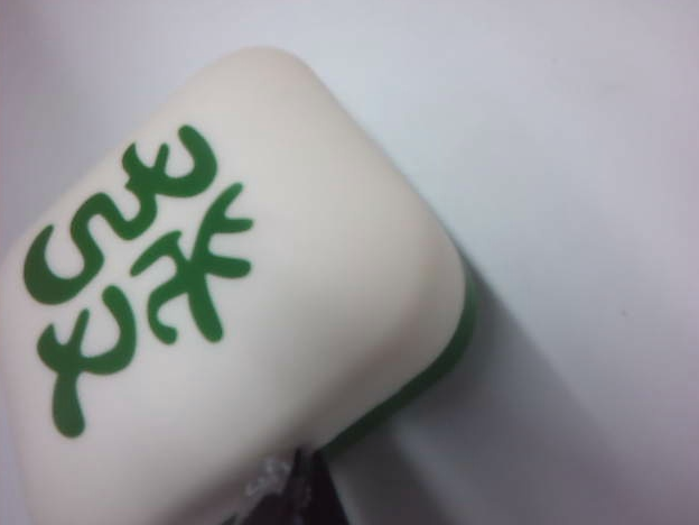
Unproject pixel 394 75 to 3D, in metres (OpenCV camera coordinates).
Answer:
(0.015, -0.061, 0.168)

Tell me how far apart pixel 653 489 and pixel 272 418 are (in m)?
0.091

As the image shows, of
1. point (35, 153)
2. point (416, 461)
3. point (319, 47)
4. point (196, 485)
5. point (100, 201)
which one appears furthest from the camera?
point (35, 153)

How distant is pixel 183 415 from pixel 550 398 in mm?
89

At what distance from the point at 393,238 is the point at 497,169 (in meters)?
0.068

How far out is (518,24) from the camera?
0.514ft

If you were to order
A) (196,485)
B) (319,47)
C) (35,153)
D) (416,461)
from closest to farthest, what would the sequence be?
(196,485) → (416,461) → (319,47) → (35,153)

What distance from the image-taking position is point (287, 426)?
0.295 ft

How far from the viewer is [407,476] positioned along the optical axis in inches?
5.31

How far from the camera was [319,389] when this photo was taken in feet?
0.293

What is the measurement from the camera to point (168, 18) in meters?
0.209

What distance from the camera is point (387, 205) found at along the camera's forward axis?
0.098m

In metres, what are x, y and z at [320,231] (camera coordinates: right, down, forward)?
(-0.005, -0.006, 0.095)

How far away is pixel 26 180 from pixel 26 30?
81 mm

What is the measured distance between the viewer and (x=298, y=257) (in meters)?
0.093

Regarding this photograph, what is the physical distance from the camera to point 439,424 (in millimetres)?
135

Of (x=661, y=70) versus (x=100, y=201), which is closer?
(x=100, y=201)

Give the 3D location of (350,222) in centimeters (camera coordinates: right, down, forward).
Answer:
(0.0, -0.7, 9.5)

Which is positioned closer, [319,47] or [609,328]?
[609,328]

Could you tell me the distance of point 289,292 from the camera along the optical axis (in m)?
0.092

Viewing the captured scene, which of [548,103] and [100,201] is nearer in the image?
[100,201]

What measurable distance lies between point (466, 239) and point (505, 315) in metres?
0.024

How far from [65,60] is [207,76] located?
149mm
